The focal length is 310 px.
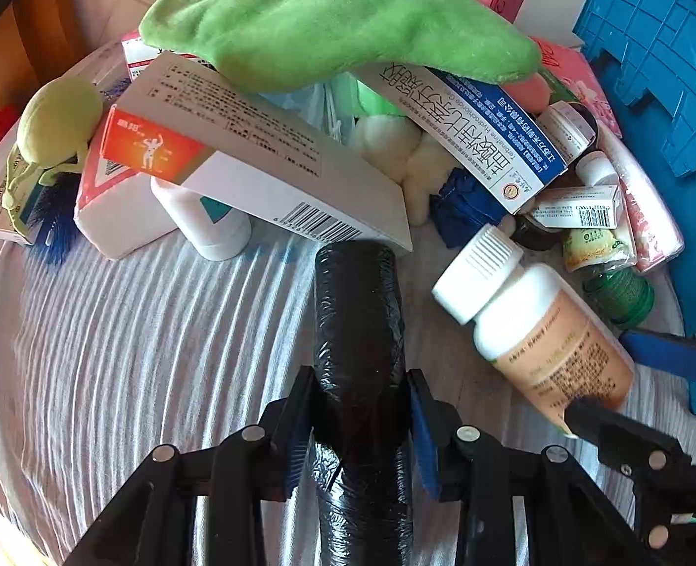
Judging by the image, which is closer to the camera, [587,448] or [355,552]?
[355,552]

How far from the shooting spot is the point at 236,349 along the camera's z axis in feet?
0.425

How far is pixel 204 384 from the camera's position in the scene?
12.1cm

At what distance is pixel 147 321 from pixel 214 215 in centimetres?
6.6

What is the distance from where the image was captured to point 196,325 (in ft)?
0.435

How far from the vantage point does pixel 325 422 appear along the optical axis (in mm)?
94

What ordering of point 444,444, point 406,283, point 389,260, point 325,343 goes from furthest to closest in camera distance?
1. point 406,283
2. point 389,260
3. point 325,343
4. point 444,444

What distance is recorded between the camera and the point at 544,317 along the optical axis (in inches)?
4.00

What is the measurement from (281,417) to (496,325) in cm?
8.9

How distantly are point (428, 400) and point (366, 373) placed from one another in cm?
2.3

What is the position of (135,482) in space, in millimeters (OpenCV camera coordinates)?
(-53, 48, 49)

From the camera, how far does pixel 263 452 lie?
6.7cm

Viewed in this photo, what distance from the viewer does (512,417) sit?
121 mm

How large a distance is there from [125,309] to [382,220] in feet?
0.459

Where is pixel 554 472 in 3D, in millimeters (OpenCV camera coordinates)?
(50, 46, 51)

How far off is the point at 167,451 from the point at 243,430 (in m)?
0.023

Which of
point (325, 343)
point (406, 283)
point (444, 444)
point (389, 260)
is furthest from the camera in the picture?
point (406, 283)

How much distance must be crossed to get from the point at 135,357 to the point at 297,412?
3.90 inches

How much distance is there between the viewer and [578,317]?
0.098m

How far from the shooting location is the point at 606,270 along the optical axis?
0.130m

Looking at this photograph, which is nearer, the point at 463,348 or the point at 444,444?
the point at 444,444

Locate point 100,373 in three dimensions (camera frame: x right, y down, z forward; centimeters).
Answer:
(-13.0, 4.5, 11.4)

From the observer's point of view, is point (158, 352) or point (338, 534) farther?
point (158, 352)
